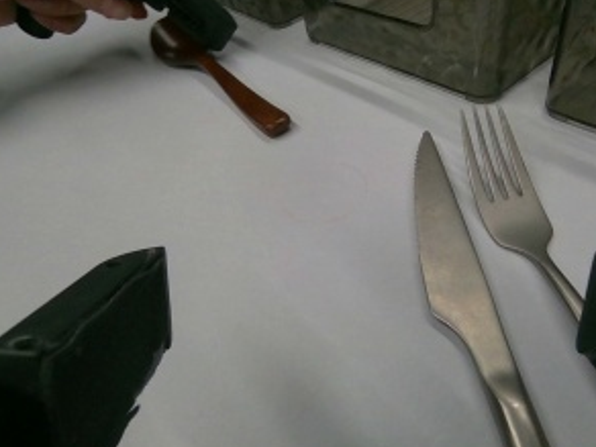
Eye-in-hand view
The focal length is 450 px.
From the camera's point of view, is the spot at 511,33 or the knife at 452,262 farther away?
the spot at 511,33
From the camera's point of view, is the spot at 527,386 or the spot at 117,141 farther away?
the spot at 117,141
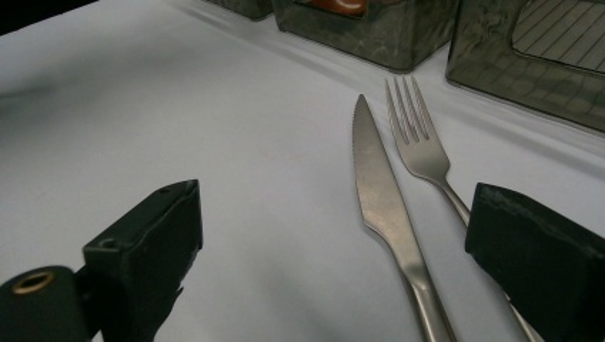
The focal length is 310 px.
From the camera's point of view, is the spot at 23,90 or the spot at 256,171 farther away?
the spot at 23,90
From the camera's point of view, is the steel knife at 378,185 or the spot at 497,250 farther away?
the steel knife at 378,185
